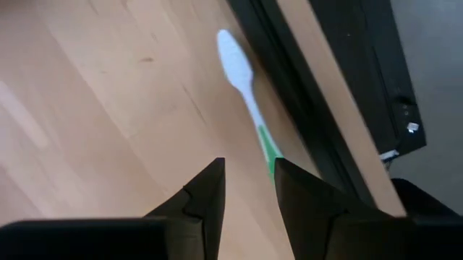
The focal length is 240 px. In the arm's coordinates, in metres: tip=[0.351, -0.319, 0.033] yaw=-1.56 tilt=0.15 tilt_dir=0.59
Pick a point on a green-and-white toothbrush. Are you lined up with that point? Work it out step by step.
Green-and-white toothbrush: pixel (248, 97)
Going straight down, the gripper lands at: (252, 142)
Offset right in the picture ≈ -0.003 m
Offset up in the picture ≈ 0.029 m
Picture right, in the arm's axes = (cos(yaw), sin(yaw)) = (cos(-1.56), sin(-1.56)) = (0.011, -1.000)
Picture up, in the arm's axes = (-sin(yaw), cos(yaw)) = (1.000, 0.011)
Move = offset right × picture right + offset up × picture up = -0.003 × (0.011, -1.000) + 0.029 × (1.000, 0.011) = (0.029, 0.003) m
Goal = tip + move = (0.351, -0.319) + (0.029, 0.003) = (0.380, -0.316) m
Distance to move = √(0.029² + 0.003²) = 0.029 m
Lined up (within 0.02 m)? 0.029 ≥ 0.02, so no
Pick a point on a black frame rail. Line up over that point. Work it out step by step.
Black frame rail: pixel (304, 79)
Going straight down, the gripper lands at: (252, 142)
Offset right in the picture ≈ 0.026 m
Offset up in the picture ≈ 0.040 m
Picture right, in the arm's axes = (cos(yaw), sin(yaw)) = (cos(-1.56), sin(-1.56)) = (0.011, -1.000)
Picture up, in the arm's axes = (-sin(yaw), cos(yaw)) = (1.000, 0.011)
Move = offset right × picture right + offset up × picture up = 0.026 × (0.011, -1.000) + 0.040 × (1.000, 0.011) = (0.040, -0.026) m
Goal = tip + move = (0.351, -0.319) + (0.040, -0.026) = (0.391, -0.345) m
Distance to move = √(0.040² + (-0.026)²) = 0.048 m
Already lined up (within 0.02 m)? 0.048 ≥ 0.02, so no
